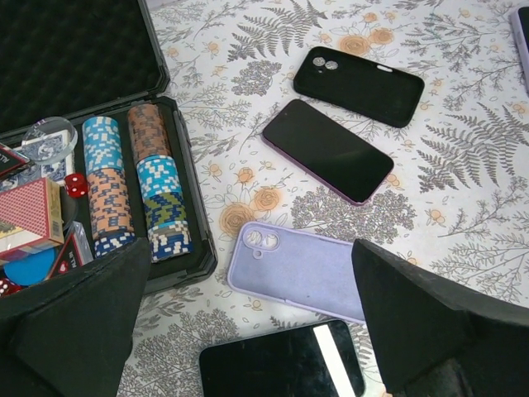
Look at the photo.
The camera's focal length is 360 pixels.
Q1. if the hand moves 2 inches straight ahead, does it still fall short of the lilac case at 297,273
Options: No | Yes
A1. Yes

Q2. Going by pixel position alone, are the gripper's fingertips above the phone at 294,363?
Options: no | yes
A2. yes

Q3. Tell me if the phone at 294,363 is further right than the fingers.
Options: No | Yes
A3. Yes

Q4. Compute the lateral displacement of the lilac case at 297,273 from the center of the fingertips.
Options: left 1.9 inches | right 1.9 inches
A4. right 1.9 inches

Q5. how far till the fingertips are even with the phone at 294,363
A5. 0.6 inches

